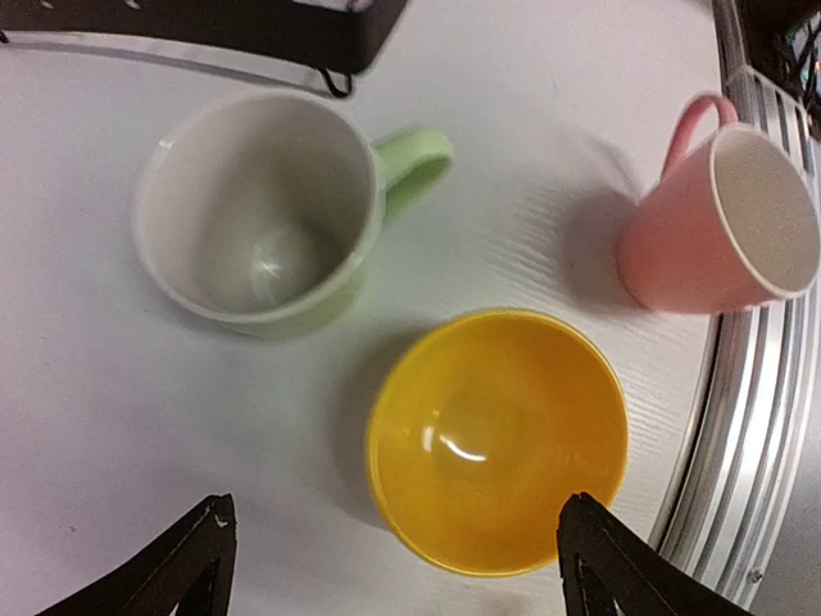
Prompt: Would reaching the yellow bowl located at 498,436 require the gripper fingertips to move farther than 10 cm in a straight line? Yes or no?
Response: Yes

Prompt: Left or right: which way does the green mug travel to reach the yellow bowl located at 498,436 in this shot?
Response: Right

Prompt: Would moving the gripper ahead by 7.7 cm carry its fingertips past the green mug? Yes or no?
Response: No

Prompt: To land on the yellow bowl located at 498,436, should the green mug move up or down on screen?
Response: Down

